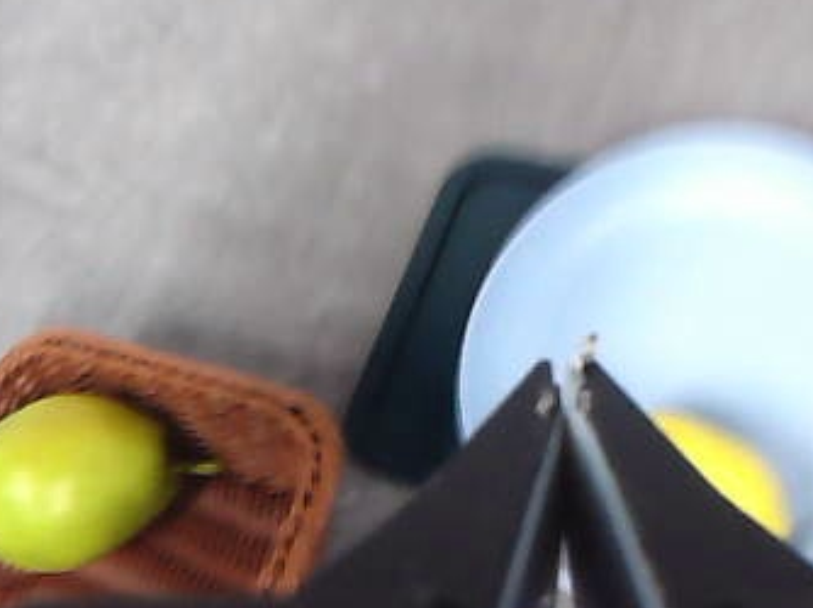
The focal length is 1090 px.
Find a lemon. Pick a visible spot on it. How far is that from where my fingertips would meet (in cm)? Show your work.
Where the fingertips would meet: pixel (575, 439), depth ≈ 12.3 cm
Lemon: pixel (729, 460), depth ≈ 38.4 cm
Ahead = object depth − fingertip depth = 38.4 − 12.3 = 26.1 cm
Right of the fingertips ≈ 5.6 cm
Down from the fingertips ≈ 7.0 cm
Distance = √(ahead² + right² + down²) = √(26.1² + 5.6² + 7.0²) = 27.6 cm
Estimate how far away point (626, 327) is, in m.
0.47
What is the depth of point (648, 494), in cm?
9.5
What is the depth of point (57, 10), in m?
0.71
